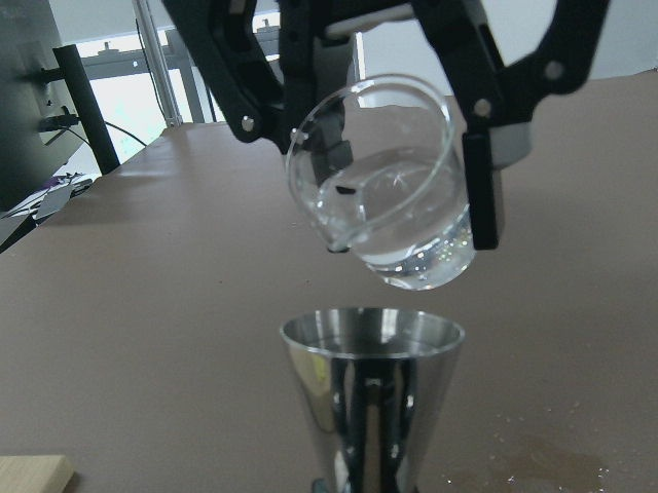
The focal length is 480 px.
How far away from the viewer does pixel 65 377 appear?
0.403 m

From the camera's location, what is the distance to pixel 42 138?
0.843 m

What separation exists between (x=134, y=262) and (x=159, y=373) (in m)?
0.225

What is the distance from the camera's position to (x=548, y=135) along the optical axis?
796 millimetres

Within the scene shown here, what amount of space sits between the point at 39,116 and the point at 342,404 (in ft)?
3.081

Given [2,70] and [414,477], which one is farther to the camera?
[2,70]

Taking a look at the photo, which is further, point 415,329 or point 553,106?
point 553,106

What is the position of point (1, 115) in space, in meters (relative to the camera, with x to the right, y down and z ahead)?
(-0.498, -0.203, 0.722)

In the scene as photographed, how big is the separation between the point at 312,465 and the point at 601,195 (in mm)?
478

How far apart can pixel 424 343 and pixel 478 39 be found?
0.079 m

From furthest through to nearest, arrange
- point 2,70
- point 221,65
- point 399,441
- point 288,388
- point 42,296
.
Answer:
point 2,70
point 42,296
point 288,388
point 221,65
point 399,441

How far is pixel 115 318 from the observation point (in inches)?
18.61

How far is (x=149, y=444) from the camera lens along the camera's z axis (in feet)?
1.079

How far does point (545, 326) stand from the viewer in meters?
0.382

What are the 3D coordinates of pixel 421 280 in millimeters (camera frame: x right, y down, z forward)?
(28, 10, 147)

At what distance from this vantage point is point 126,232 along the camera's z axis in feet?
2.175

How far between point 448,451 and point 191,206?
1.765 ft

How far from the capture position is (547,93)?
116 mm

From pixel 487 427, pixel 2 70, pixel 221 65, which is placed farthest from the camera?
pixel 2 70

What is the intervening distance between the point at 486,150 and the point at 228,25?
8.5cm

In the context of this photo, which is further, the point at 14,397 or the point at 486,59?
the point at 14,397

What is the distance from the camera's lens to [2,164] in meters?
0.701

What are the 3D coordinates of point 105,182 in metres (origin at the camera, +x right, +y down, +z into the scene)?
(-0.412, -0.123, 0.879)
